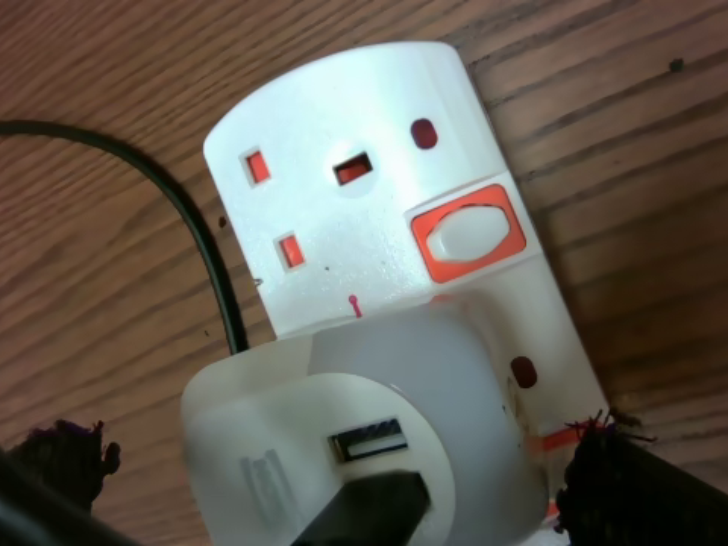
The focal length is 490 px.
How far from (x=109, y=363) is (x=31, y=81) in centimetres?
10.6

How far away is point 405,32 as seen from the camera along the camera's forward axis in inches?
5.04

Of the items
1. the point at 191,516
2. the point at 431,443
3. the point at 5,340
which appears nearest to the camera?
the point at 431,443

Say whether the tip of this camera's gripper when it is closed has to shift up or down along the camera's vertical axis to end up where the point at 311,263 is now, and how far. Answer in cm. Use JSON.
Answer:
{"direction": "up", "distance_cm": 3.7}

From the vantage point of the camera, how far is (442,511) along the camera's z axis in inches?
3.03

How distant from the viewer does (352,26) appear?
132mm

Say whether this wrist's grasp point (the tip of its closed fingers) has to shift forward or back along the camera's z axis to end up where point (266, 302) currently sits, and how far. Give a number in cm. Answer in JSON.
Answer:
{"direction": "forward", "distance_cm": 2.7}

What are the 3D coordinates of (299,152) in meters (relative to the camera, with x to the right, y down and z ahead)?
(-0.015, -0.028, 0.114)

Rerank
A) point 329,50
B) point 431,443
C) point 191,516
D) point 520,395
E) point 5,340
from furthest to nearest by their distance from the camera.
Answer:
point 5,340 > point 191,516 > point 329,50 > point 520,395 > point 431,443

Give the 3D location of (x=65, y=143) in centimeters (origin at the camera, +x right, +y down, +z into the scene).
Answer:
(-10.6, -4.6, 16.9)

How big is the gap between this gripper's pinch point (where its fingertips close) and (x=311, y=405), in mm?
17

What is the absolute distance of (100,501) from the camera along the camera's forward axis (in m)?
0.185

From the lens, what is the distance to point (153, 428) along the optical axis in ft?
0.564

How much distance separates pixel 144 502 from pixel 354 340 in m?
0.143

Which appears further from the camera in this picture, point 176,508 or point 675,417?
point 176,508

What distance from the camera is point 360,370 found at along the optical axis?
80mm

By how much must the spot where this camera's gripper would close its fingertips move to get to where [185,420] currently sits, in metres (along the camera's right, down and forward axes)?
(-0.030, -0.005, 0.001)

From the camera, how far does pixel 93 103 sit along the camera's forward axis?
0.535 feet

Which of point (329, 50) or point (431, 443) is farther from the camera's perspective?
point (329, 50)

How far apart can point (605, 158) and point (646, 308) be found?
37 millimetres

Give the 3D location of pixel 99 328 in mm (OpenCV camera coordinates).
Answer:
(-97, 20, 175)

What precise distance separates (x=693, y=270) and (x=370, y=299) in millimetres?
74

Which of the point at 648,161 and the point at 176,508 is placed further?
the point at 176,508

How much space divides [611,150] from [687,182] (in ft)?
0.057

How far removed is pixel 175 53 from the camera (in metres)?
0.151

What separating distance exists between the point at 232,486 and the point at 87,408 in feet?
0.403

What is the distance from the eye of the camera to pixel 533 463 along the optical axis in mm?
81
